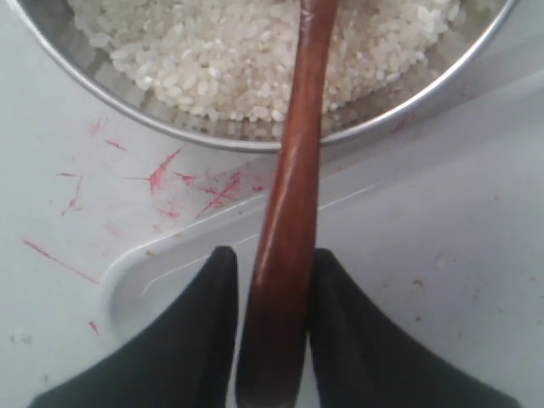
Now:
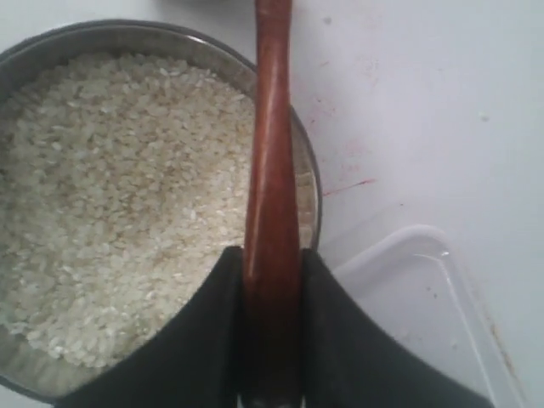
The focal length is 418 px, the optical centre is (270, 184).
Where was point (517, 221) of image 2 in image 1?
out of view
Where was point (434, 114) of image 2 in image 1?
out of view
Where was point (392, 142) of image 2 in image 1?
out of view
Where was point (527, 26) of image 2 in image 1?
out of view
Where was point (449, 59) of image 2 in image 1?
out of view
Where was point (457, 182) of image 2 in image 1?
out of view
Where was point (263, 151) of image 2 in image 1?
moved
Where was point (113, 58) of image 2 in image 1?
out of view
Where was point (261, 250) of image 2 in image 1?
moved
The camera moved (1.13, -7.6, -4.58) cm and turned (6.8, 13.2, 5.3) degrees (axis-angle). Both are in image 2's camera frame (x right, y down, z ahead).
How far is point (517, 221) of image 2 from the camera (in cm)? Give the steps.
Match in image 1: out of view, so can't triangulate
Estimated depth ≈ 26.7 cm
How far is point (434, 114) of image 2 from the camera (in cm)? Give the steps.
Match in image 1: out of view, so can't triangulate
Estimated depth ≈ 25.4 cm
